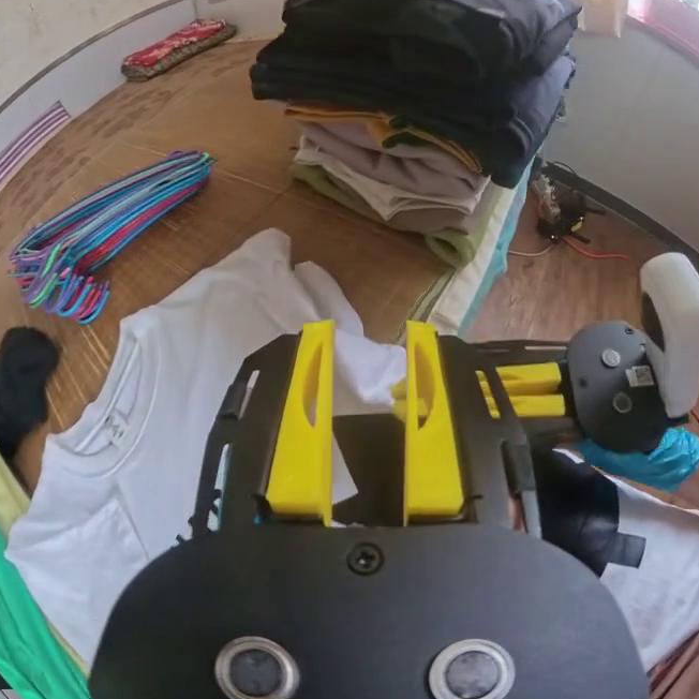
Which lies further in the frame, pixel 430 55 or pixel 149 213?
pixel 149 213

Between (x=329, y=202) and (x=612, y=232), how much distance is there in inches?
77.02

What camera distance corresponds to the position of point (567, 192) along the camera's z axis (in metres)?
1.439

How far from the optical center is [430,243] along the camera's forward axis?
18.75 inches

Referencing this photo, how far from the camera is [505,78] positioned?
18.9 centimetres

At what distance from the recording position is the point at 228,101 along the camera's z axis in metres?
0.828

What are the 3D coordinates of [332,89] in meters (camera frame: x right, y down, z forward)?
(-0.030, -0.332, 0.301)

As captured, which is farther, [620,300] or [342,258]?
[620,300]

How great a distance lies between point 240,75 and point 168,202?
3.185 ft

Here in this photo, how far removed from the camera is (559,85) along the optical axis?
0.761ft

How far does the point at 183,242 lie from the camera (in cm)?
54.1

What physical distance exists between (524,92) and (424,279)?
306 millimetres

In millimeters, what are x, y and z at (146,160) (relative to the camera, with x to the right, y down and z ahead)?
(-660, -570, 716)

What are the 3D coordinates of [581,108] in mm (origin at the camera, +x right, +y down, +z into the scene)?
(1345, -1394, 1064)

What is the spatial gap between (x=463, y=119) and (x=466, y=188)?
12.4 cm

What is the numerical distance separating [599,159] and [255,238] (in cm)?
213.4

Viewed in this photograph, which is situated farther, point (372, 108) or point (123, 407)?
point (123, 407)

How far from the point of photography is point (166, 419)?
0.387 m

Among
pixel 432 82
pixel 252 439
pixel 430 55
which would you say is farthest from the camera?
pixel 432 82

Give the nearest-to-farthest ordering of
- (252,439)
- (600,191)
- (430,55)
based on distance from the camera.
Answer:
(252,439) < (430,55) < (600,191)

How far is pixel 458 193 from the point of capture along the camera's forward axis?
0.384m

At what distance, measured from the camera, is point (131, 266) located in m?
0.530

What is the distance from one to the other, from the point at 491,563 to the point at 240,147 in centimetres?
91.1
